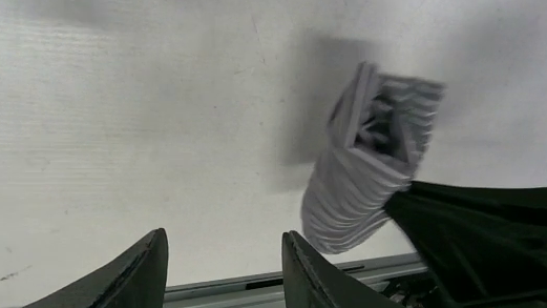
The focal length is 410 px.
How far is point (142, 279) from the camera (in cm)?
10.9
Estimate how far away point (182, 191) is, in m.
0.293
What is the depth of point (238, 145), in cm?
28.1
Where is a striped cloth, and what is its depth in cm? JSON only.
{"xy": [379, 127], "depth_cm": 22.5}
